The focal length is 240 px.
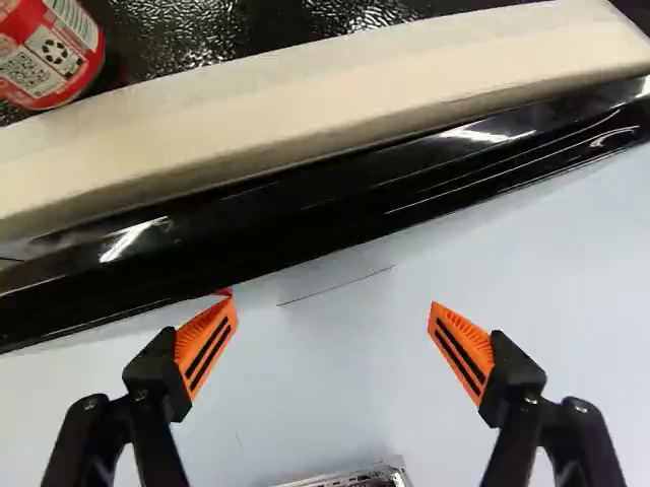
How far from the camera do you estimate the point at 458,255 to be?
0.938m

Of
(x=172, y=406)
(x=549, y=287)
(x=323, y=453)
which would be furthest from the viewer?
(x=549, y=287)

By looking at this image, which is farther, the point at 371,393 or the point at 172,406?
the point at 371,393

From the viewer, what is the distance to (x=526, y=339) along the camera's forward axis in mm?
879

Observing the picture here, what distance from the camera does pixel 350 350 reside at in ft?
2.800

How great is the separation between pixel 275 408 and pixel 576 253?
1272mm

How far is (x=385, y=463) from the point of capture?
75.6 cm

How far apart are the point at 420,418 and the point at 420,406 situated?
0.124ft

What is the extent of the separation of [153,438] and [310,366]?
818 mm

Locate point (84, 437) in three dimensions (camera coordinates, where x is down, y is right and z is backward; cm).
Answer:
(6.7, -9.2, -8.5)

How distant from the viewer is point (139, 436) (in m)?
0.086

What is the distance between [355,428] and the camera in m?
0.805

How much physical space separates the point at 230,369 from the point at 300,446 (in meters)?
0.342

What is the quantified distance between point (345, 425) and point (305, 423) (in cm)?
13.5

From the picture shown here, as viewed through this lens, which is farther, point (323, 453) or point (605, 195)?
point (605, 195)

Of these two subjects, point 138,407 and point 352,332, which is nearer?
point 138,407

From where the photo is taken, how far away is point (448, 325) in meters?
0.155

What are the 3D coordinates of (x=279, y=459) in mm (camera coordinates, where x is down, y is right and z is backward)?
(665, -180, -778)

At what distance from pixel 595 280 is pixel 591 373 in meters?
0.350

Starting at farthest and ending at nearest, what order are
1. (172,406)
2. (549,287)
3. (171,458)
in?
1. (549,287)
2. (172,406)
3. (171,458)

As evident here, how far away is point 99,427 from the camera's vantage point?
92 mm

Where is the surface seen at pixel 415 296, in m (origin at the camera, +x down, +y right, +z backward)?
(0.158, 0.298, -0.897)

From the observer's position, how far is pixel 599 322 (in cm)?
89.5
